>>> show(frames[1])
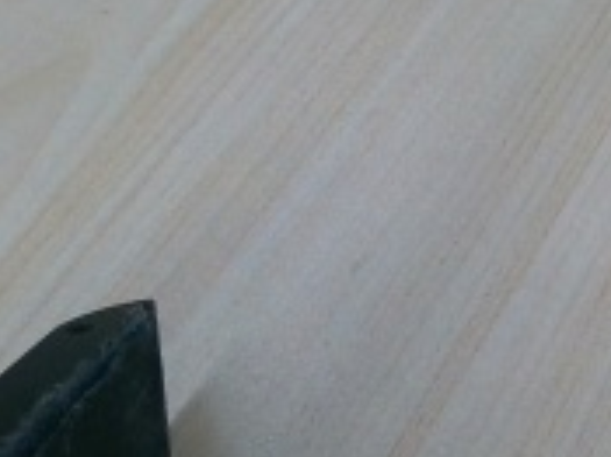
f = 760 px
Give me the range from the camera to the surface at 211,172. Looks like 0.127 m.
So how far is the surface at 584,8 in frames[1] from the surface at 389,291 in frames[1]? 0.070 m
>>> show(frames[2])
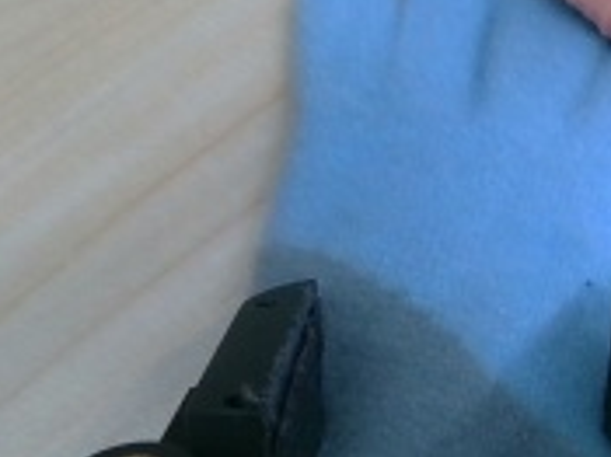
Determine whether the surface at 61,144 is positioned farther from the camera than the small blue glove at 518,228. Yes
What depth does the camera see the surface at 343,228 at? Roughly 0.106 m from the viewpoint.
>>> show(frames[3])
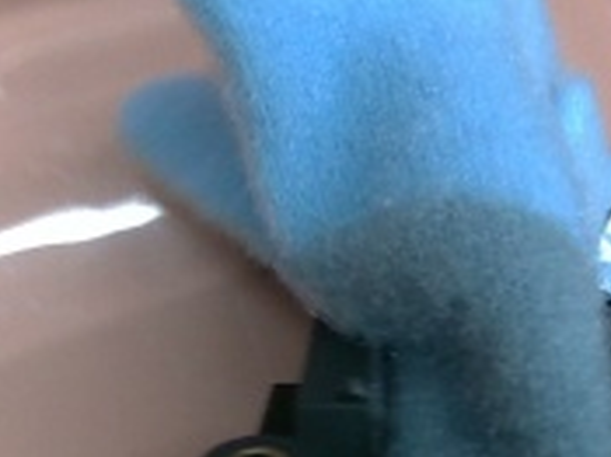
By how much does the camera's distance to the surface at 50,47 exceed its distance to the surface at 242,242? By about 0.028 m.
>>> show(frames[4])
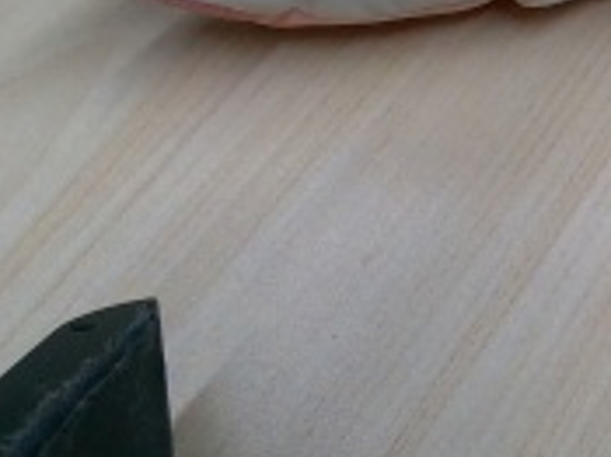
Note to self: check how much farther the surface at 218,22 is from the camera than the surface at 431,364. 0.042 m, approximately.
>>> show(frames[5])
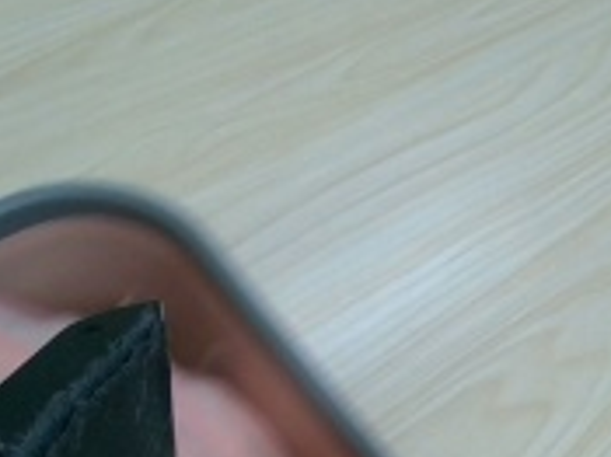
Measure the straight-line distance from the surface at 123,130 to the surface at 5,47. Roughly 0.069 m in a straight line.
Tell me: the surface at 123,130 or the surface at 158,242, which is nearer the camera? The surface at 158,242, I think.
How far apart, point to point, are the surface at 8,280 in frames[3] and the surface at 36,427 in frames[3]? Around 0.026 m, point to point.
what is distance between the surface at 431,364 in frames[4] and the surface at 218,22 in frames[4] Straight line: 0.079 m.
